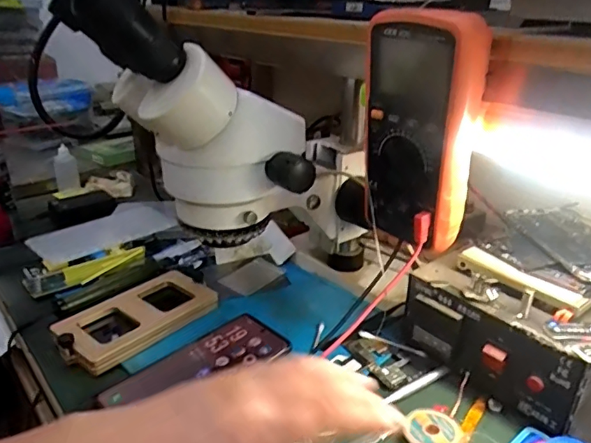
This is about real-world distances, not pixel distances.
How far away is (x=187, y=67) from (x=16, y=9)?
2.825ft

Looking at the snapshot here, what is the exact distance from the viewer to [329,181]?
0.524 meters

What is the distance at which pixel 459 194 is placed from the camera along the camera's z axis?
0.395 m

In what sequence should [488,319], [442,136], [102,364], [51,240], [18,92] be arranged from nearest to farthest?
[442,136], [488,319], [102,364], [51,240], [18,92]

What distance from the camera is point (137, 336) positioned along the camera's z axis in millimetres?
499

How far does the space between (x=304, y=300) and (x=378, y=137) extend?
0.250 meters

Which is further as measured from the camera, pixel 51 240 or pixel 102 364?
pixel 51 240

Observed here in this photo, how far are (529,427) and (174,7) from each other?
0.673m

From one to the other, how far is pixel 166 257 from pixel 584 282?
0.465m

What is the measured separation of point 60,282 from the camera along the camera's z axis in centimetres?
59.3

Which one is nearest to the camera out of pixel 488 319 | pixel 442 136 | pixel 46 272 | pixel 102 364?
pixel 442 136

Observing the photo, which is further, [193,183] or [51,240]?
[51,240]

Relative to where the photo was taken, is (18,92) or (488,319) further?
(18,92)

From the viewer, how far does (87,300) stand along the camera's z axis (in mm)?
551

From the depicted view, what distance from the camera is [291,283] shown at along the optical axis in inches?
24.43

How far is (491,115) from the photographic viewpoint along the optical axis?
1.255 ft

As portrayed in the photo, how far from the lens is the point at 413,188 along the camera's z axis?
15.66 inches

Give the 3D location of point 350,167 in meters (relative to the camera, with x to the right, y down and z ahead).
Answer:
(0.058, -0.057, 0.529)

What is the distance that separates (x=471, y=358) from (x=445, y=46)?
26.6cm

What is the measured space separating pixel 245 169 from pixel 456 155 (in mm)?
173

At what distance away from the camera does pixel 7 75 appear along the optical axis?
3.888 ft

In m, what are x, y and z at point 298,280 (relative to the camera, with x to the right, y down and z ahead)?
(0.004, 0.074, 0.633)

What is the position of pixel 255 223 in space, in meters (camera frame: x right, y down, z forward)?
(-0.037, 0.002, 0.470)
